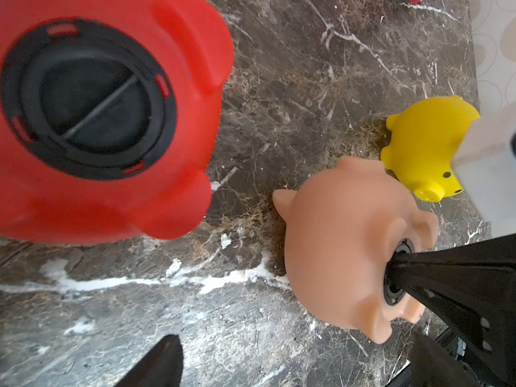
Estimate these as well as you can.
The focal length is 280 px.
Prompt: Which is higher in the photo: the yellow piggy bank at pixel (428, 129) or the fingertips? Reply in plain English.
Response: In the photo, the yellow piggy bank at pixel (428, 129) appears higher than the fingertips.

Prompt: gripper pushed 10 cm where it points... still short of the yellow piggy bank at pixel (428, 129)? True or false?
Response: true

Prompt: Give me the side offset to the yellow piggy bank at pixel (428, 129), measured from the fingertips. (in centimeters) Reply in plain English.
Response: Lining my fingers up with the yellow piggy bank at pixel (428, 129) takes a sideways move of 14.7 cm right.

